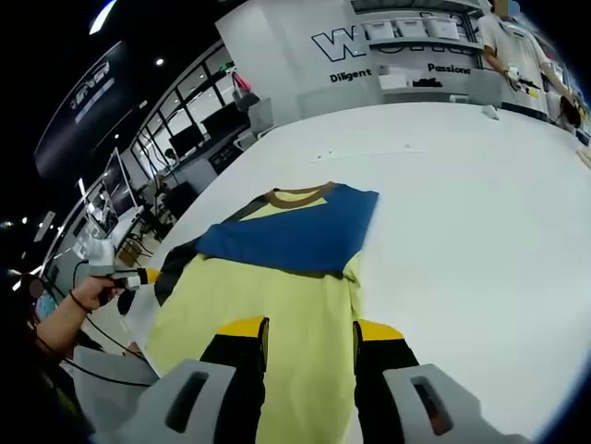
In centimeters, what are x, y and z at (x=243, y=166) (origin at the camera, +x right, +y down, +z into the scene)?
(-24.6, -25.3, 69.5)

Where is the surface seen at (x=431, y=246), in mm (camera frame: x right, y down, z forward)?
(151, 18, 202)

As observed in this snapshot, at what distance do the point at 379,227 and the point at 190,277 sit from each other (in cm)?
34.0

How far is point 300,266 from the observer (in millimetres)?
247

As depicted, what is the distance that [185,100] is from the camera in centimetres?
287.9

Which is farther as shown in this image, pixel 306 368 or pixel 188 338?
pixel 188 338

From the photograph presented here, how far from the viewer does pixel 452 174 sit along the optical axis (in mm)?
273

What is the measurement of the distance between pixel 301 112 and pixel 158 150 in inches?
205.09

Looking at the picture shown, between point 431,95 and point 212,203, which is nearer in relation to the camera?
point 212,203

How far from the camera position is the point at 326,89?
941mm

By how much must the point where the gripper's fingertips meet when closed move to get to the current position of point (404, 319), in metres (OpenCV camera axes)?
(0.083, 0.030, 0.032)

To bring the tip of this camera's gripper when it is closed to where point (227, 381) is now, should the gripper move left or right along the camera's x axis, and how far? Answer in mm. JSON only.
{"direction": "left", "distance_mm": 38}

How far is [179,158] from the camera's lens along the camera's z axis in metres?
2.197

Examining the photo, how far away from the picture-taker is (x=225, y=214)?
449mm

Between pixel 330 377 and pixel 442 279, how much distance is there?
0.151m

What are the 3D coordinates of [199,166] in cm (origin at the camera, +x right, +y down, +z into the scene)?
(-123.2, -74.6, 191.5)

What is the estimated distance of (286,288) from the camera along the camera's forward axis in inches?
9.26

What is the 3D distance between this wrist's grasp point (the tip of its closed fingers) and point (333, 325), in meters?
0.064

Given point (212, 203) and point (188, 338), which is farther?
point (212, 203)

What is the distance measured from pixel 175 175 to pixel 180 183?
13.6 cm

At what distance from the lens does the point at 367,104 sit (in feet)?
2.985

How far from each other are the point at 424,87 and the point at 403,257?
1993mm

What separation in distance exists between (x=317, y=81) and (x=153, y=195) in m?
4.184

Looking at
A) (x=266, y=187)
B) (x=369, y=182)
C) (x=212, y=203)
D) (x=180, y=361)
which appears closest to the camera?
(x=180, y=361)

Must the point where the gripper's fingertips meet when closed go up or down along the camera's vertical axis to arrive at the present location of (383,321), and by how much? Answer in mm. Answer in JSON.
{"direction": "down", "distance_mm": 32}

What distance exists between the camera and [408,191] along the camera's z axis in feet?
0.931

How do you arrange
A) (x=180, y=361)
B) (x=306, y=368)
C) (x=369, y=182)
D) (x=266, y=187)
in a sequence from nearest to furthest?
1. (x=306, y=368)
2. (x=180, y=361)
3. (x=369, y=182)
4. (x=266, y=187)
